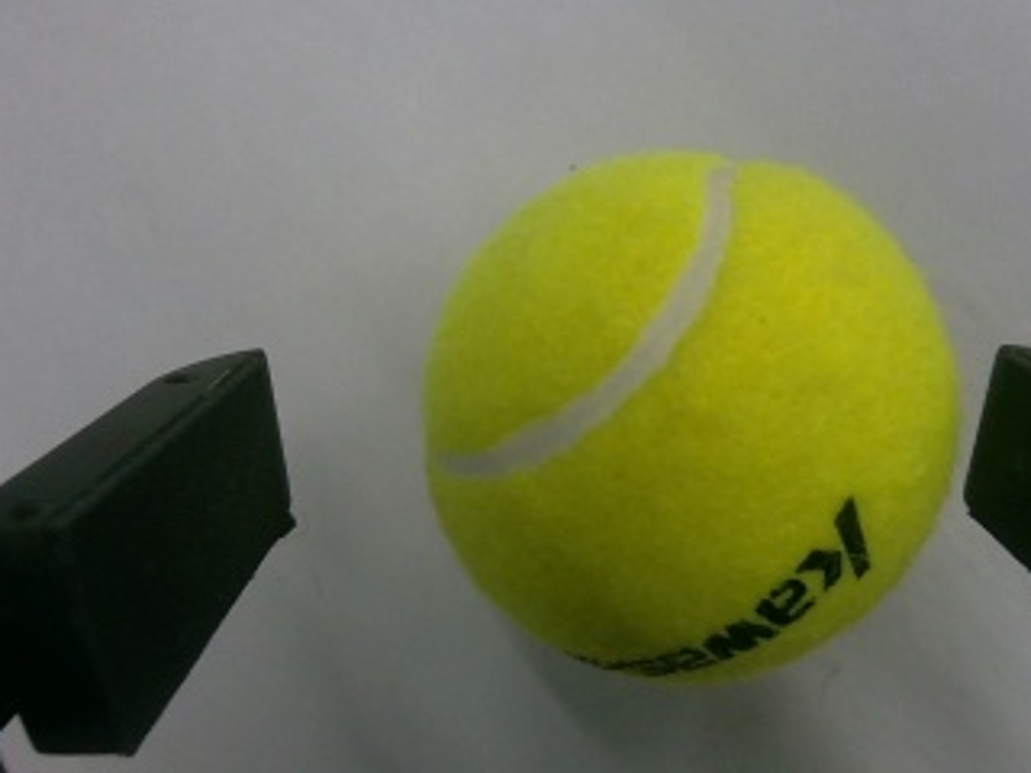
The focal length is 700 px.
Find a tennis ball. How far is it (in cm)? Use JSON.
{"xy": [694, 368], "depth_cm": 6.7}
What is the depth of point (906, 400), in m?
0.070
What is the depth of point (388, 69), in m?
0.133
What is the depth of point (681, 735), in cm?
12.3
